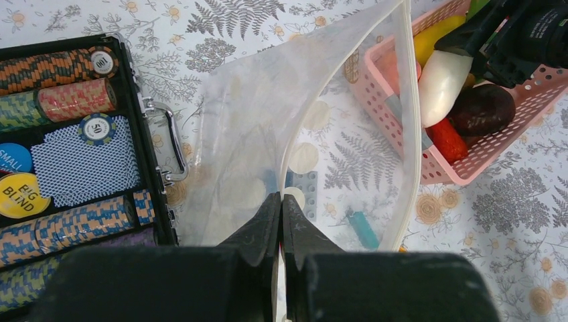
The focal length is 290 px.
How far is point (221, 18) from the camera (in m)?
0.430
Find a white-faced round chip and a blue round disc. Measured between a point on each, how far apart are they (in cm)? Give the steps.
White-faced round chip: pixel (102, 62), depth: about 35.8 cm
Blue round disc: pixel (12, 159), depth: about 32.7 cm
Offset across the image: about 14.8 cm
Depth offset = 35.8 - 32.7 = 3.1 cm
Straight-line distance = sqrt(offset across the image^2 + depth offset^2) = sqrt(14.8^2 + 3.1^2) = 15.1 cm
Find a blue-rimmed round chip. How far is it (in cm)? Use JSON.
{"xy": [95, 128], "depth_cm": 33.5}
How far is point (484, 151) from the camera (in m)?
0.395
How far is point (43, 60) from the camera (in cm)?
32.8
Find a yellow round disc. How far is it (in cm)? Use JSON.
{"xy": [21, 196], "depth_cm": 31.2}
